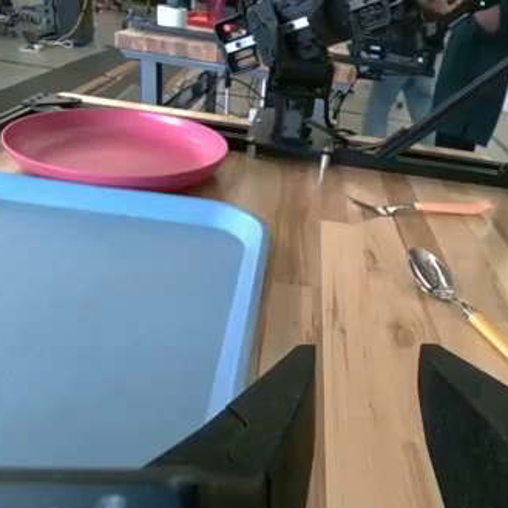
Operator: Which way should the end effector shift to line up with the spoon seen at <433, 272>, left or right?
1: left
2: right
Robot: 2: right
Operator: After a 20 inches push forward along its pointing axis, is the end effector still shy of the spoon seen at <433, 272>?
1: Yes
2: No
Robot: 2: No
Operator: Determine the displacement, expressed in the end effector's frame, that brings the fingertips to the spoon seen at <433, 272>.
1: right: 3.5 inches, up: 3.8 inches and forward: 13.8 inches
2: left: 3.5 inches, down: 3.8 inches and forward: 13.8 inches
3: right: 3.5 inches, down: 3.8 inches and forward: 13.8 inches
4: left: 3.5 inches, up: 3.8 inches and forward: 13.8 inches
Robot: 3: right: 3.5 inches, down: 3.8 inches and forward: 13.8 inches
